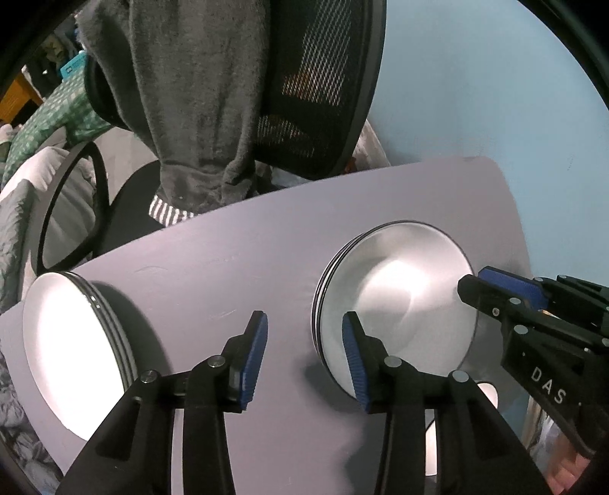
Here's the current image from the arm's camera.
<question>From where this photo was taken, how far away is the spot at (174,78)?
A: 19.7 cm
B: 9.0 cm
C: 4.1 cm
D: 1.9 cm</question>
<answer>A</answer>
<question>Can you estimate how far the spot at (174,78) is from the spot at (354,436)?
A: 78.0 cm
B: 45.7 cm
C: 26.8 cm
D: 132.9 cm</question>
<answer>B</answer>
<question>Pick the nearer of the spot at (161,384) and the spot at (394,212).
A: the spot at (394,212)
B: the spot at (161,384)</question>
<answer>B</answer>
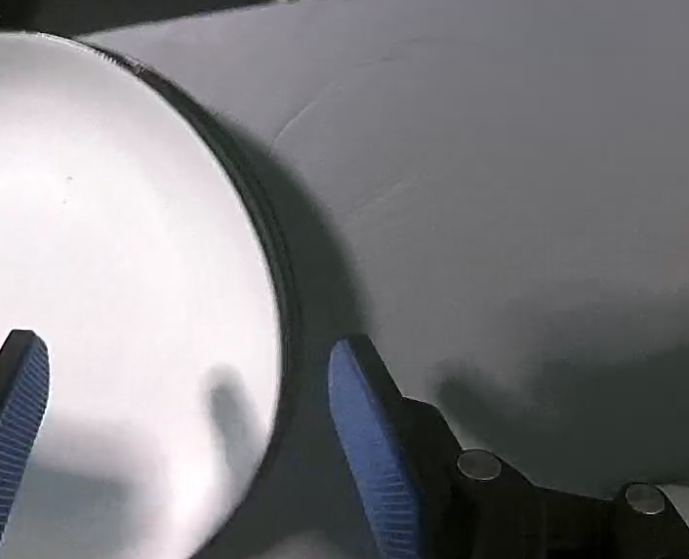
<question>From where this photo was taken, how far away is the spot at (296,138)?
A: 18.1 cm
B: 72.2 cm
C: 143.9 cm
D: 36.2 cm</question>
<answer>A</answer>
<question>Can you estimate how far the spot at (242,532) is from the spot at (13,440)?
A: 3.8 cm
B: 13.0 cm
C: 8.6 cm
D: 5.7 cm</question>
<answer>B</answer>
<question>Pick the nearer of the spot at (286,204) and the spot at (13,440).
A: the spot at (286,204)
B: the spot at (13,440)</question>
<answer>B</answer>
